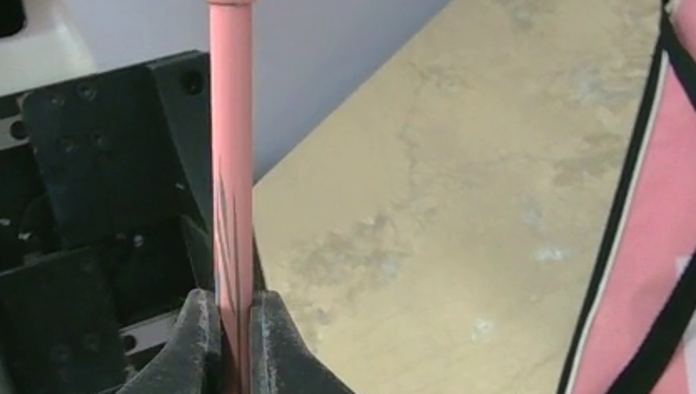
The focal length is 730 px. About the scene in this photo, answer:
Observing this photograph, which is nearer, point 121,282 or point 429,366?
point 121,282

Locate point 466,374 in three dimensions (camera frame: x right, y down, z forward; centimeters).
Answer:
(7.9, 12.1, 50.5)

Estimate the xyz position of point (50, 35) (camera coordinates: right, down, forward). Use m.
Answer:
(-0.091, -0.050, 0.215)

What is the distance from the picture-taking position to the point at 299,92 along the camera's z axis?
80.2cm

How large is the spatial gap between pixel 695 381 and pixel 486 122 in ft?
0.961

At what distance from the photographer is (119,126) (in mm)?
212

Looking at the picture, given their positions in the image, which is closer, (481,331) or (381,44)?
(481,331)

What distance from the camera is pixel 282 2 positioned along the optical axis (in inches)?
29.24

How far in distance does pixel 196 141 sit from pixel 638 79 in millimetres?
438

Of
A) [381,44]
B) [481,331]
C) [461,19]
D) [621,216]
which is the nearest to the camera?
[621,216]

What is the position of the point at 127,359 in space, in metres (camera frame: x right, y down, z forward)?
(-0.070, 0.052, 0.222)

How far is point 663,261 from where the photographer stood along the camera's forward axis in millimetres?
433

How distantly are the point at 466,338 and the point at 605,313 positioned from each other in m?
0.111

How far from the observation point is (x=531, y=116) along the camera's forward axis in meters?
0.604

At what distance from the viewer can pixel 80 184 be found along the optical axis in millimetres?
209

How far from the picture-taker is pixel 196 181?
209mm

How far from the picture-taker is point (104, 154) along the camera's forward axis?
8.31 inches

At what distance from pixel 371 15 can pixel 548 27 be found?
0.200m

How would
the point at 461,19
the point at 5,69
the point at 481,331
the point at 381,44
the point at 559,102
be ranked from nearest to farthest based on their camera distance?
the point at 5,69 < the point at 481,331 < the point at 559,102 < the point at 461,19 < the point at 381,44

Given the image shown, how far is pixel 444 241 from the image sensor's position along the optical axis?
1.916ft

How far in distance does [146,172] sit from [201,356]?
12.8 cm

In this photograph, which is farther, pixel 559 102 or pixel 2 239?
pixel 559 102

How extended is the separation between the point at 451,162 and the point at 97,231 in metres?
0.446
